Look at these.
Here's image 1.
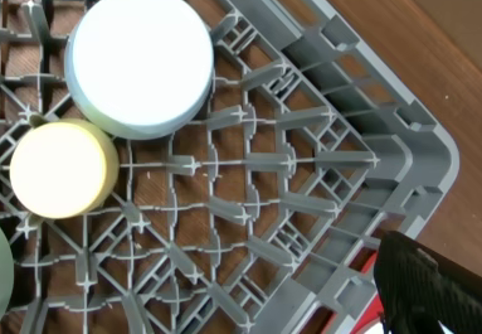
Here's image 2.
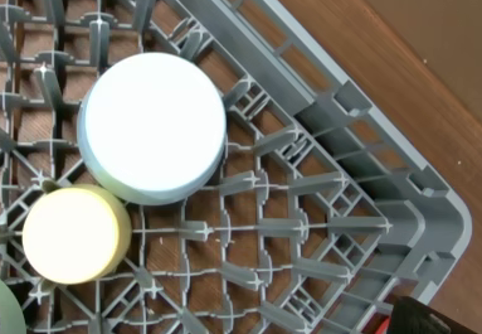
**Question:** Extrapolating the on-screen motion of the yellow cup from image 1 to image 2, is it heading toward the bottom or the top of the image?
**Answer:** the bottom

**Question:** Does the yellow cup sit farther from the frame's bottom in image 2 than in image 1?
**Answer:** no

